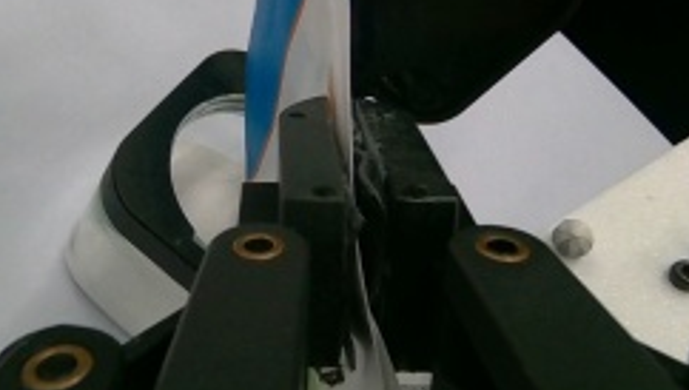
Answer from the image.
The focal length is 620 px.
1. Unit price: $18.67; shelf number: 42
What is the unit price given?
The unit price is $18.67.
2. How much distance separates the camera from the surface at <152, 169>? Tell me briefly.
About 16.3 cm from the camera.
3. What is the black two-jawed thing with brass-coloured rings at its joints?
A robot gripper
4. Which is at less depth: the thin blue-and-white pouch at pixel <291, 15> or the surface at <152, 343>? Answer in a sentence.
It's the surface at <152, 343>.
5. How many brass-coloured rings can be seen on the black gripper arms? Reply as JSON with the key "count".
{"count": 3}
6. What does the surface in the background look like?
A plain, pale whitish surface
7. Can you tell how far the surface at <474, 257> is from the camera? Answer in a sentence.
The camera is 7.5 cm from the surface at <474, 257>.
